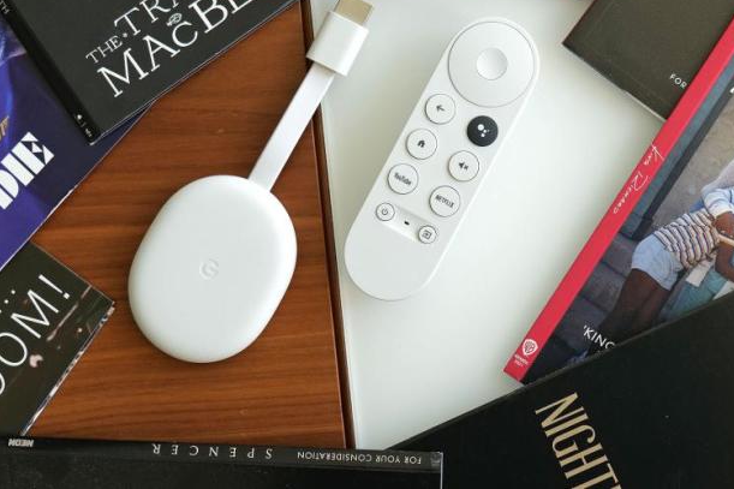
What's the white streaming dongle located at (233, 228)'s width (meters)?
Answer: About 0.053 meters across.
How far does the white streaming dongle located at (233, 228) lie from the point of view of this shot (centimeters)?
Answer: Around 50.7 centimeters.
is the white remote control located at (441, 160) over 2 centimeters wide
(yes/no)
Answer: Yes.
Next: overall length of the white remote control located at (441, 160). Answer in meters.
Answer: I'd say 0.120 meters.
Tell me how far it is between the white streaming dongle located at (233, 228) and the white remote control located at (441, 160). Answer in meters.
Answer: Roughly 0.086 meters.
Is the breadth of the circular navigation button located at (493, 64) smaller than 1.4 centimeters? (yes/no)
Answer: No.
